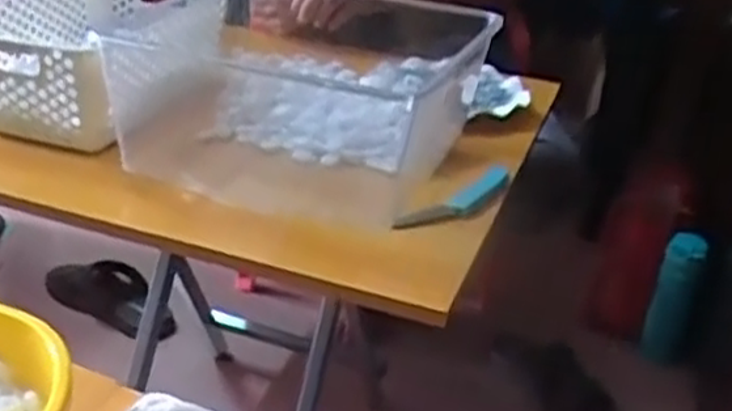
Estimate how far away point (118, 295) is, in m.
1.400
